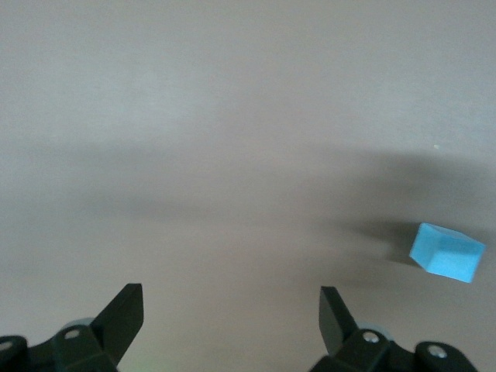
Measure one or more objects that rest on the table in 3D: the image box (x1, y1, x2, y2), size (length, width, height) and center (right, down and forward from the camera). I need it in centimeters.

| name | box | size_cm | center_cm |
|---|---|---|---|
| blue cube | [410, 223, 485, 283] | [6.5, 6.0, 6.1] | [27.9, 8.9, 42.3] |

